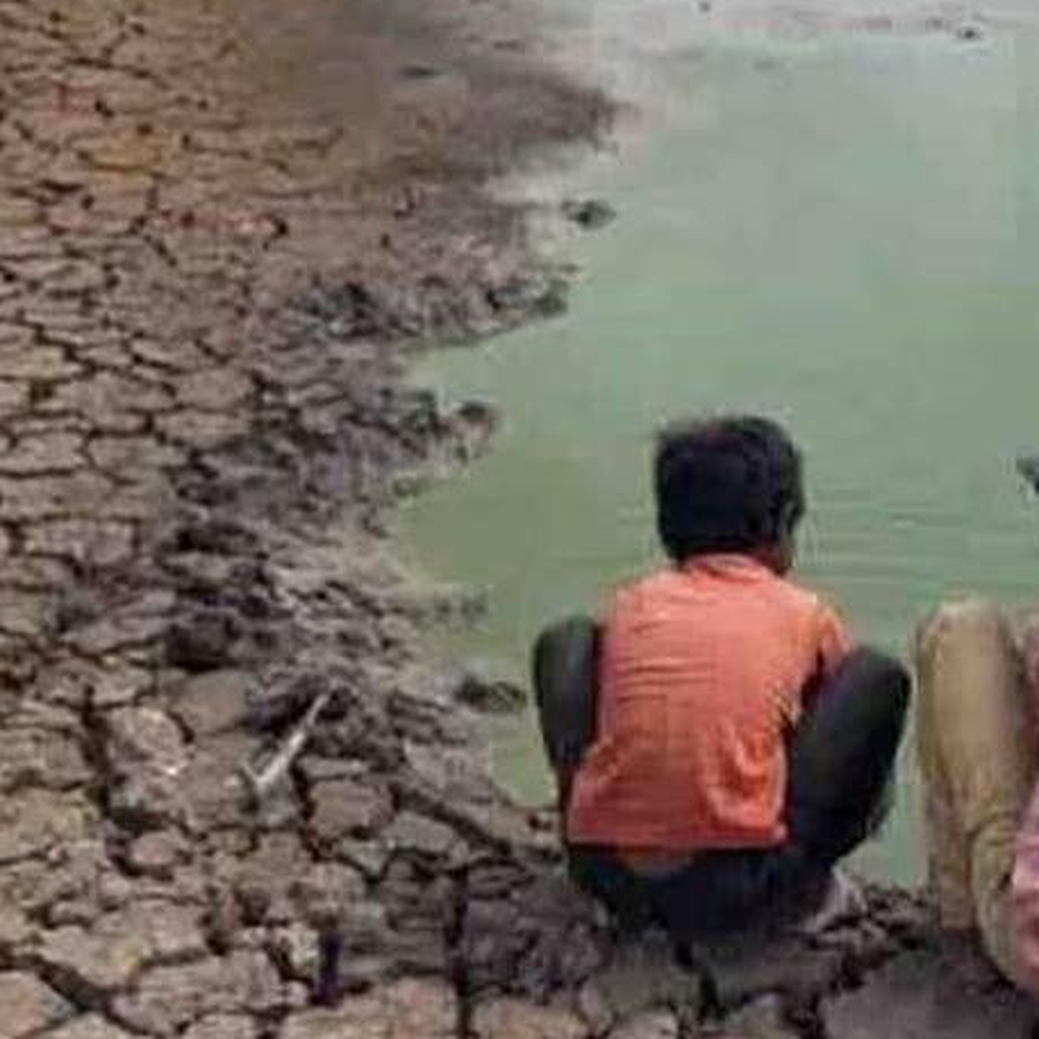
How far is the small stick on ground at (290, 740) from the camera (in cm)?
487.9
